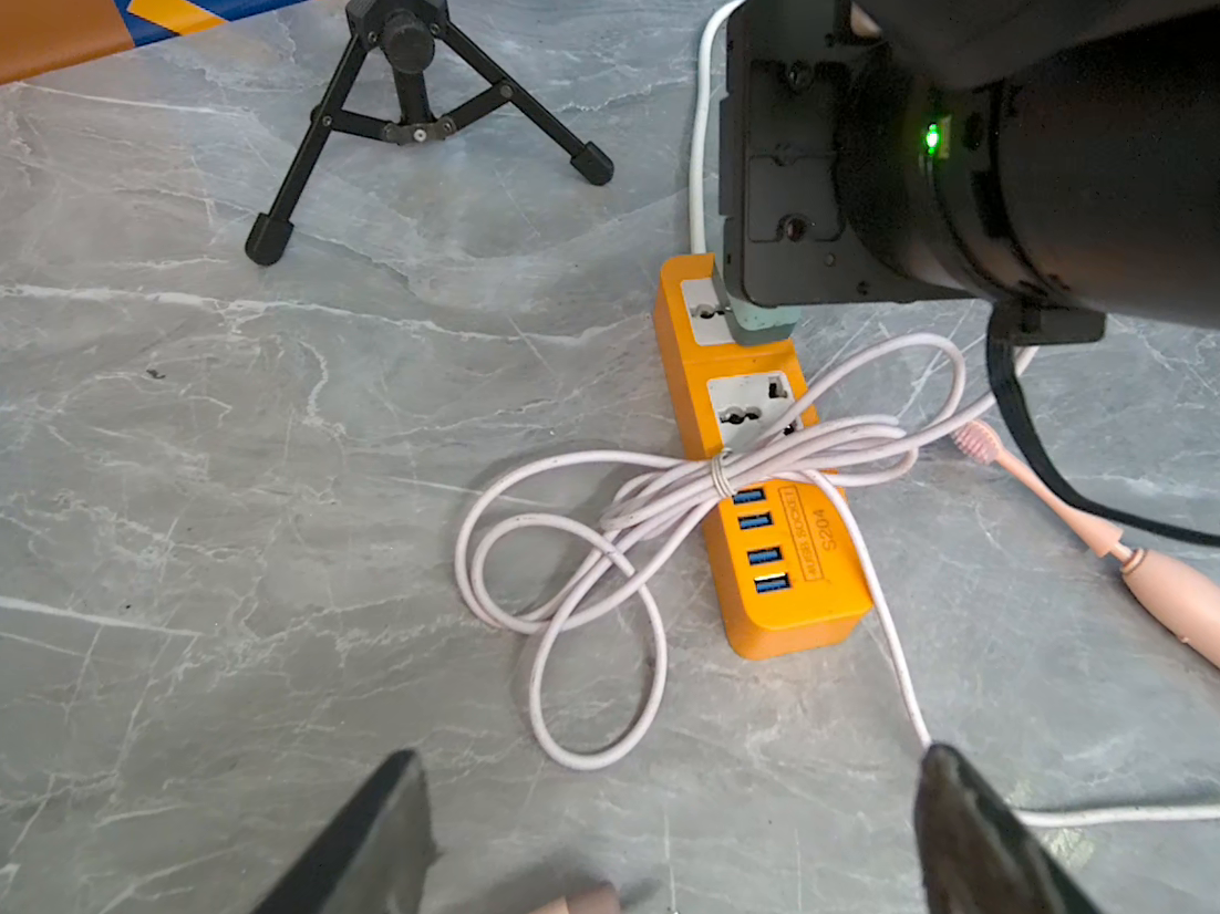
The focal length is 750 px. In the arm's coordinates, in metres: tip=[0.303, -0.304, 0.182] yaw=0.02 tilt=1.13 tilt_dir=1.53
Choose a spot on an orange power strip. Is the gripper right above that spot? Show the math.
Orange power strip: pixel (792, 587)
Going straight down, the gripper lands at: (610, 886)
Error right in the image ≈ 0.057 m
Error up in the image ≈ 0.081 m
Image right, in the arm's axes = (cos(yaw), sin(yaw)) = (cos(0.02), sin(0.02)) = (1.000, 0.020)
Image up, in the arm's axes = (-sin(yaw), cos(yaw)) = (-0.020, 1.000)
Move = error right · image right + error up · image up = 0.057 · (1.000, 0.020) + 0.081 · (-0.020, 1.000) = (0.055, 0.082) m
Goal = tip + move = (0.303, -0.304) + (0.055, 0.082) = (0.358, -0.222) m
Distance to move = √(0.055² + 0.082²) = 0.099 m
Lined up (within 0.02 m)? 0.099 ≥ 0.02, so no
